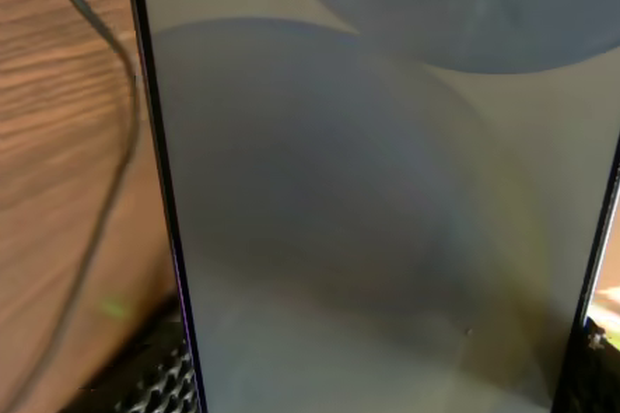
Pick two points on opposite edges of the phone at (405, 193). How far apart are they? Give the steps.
True span ≈ 7.6 cm
Opposite edges: (164, 193), (616, 193)
Span in pixels = 616 − 164 = 452 px
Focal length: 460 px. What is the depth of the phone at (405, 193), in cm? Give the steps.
Depth = focal length × true span ÷ span in pixels = 460 × 7.6 ÷ 452 = 7.7 cm
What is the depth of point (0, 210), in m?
0.245
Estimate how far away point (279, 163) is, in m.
0.076
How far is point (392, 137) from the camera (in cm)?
7.4
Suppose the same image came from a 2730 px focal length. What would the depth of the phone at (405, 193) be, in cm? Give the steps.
Depth = focal length × true span ÷ span in pixels = 2730 × 7.6 ÷ 452 = 45.9 cm
